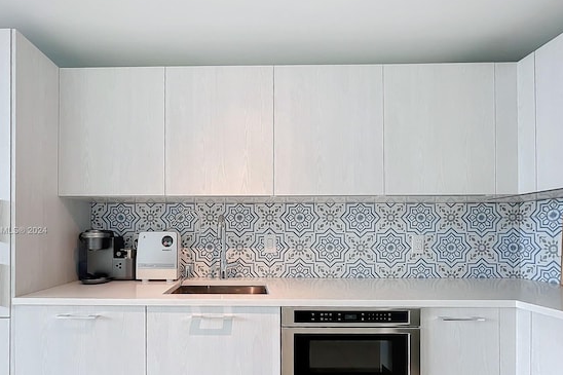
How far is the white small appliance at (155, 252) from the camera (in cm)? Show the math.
Edges: (157, 231), (157, 280)
Physical size ≈ 27.7 cm
Size in pixels = 280 − 231 = 49 px
Focal length ≈ 460 px
Depth = focal length × physical size ÷ size in pixels = 460 × 27.7 ÷ 49 = 260.0 cm
